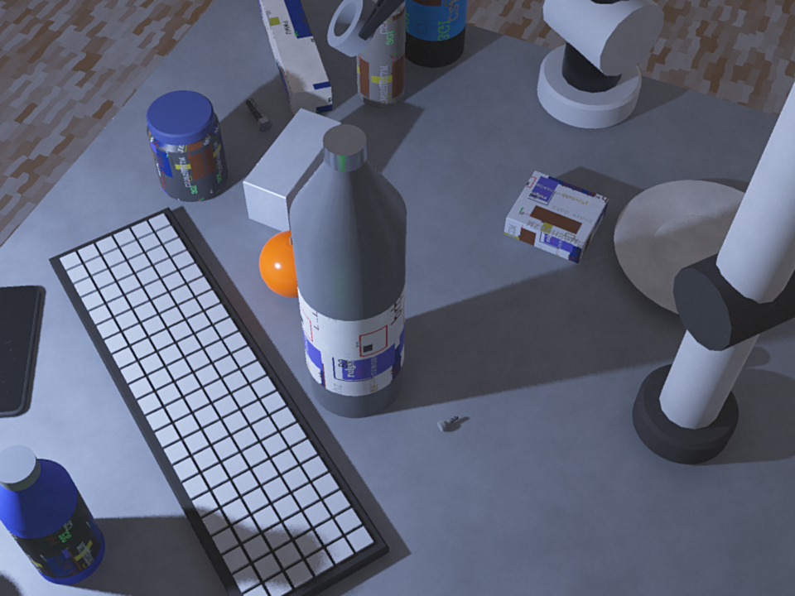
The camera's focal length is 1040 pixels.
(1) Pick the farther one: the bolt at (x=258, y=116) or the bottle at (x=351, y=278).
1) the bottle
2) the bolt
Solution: 2
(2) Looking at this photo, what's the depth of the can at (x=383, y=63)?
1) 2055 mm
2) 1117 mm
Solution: 2
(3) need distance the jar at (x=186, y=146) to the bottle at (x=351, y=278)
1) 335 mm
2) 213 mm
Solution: 1
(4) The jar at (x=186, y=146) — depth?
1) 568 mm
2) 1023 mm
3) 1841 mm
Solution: 2
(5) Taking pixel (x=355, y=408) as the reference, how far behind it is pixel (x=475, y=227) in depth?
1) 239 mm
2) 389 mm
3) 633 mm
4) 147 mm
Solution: 4
